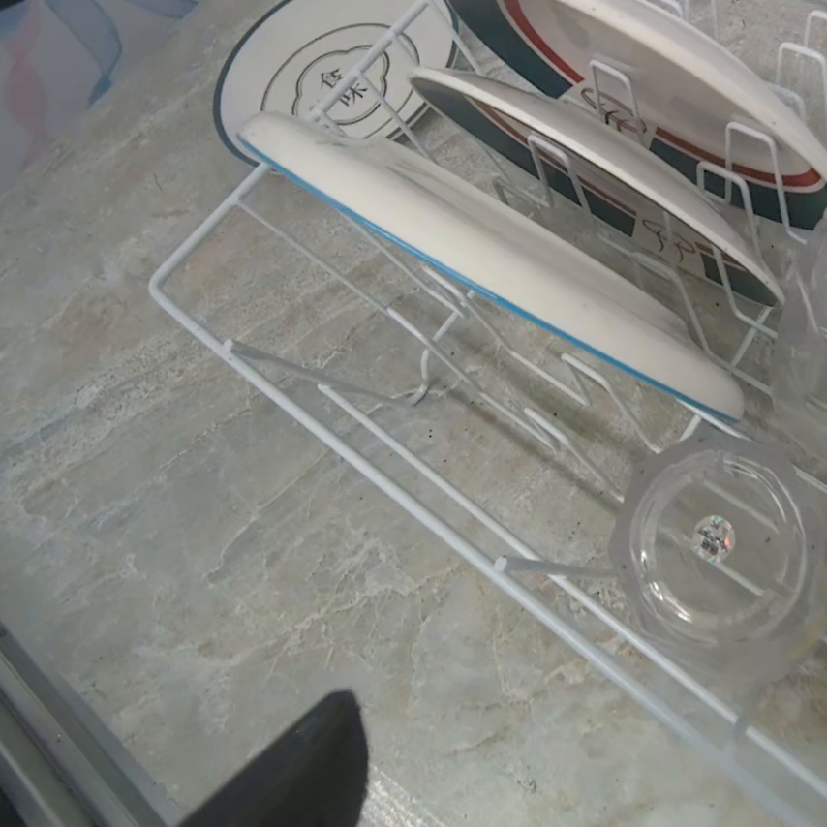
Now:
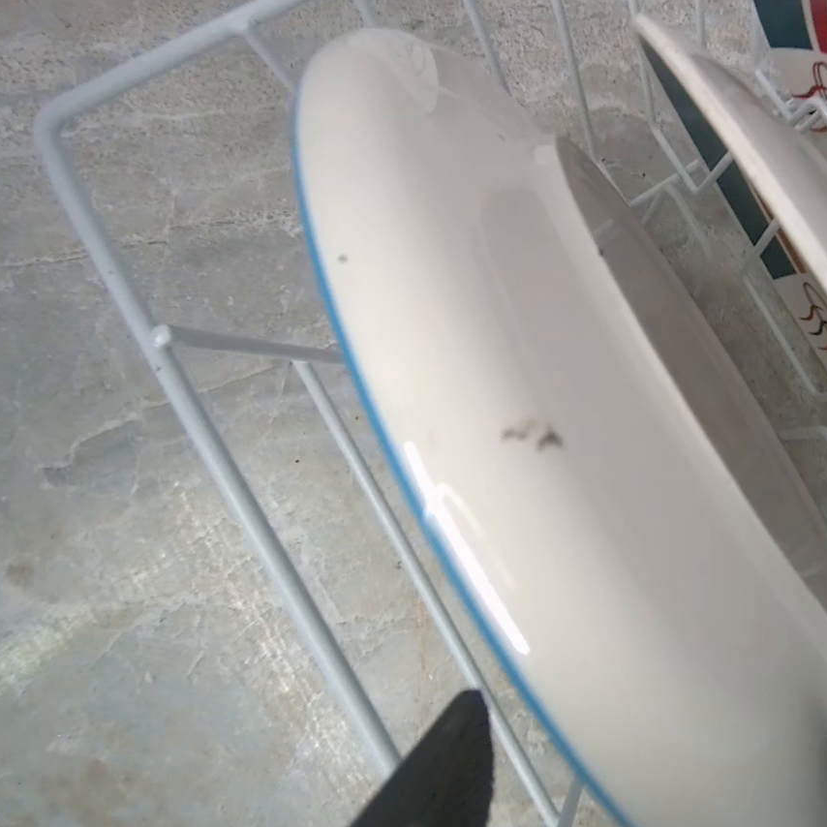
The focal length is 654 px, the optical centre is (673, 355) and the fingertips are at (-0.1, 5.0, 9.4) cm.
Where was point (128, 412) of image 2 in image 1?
[250, 517]
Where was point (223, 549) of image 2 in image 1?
[330, 571]
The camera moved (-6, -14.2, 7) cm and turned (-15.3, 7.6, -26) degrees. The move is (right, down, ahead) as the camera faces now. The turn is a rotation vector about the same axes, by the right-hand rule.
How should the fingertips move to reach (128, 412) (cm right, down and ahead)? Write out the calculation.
Match in image 1: (250, 517)
Lens distortion: small
Without the rotation = (250, 517) rotated by (15.3, -7.6, 26) degrees = (120, 108)
Parallax in y = 108 - 412 = -304 px
Pixels from centre = 108 - 355 = -247 px
Depth = (focal length * move down - pixels from centre * move ahead) / parallax = (654 * (-14.2) - (-247) * 7) / (-304) = (-9286.8 - (-1729)) / (-304) = -7557.8 / (-304) = 24.9 cm
Right of the camera ≈ -20.7 cm
Down from the camera ≈ 2.0 cm
From the fingertips = (right, down, depth) - fingertips = (-20.7, 2.0, 24.9) - (-0.1, 5.0, 9.4) = (-20.6, -3.0, 15.5) cm
Between the fingers? no
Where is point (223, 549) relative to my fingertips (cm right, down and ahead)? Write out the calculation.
Match in image 1: (330, 571)
Lens distortion: small
Without the rotation = (330, 571) rotated by (15.3, -7.6, 26) degrees = (195, 204)
Parallax in y = 204 - 549 = -345 px
Pixels from centre = 204 - 355 = -151 px
Depth = (focal length * move down - pixels from centre * move ahead) / parallax = (654 * (-14.2) - (-151) * 7) / (-345) = (-9286.8 - (-1057)) / (-345) = -8229.8 / (-345) = 23.9 cm
Right of the camera ≈ -16.4 cm
Down from the camera ≈ 6.6 cm
From the fingertips = (right, down, depth) - fingertips = (-16.4, 6.6, 23.9) - (-0.1, 5.0, 9.4) = (-16.3, 1.6, 14.5) cm
Between the fingers? no
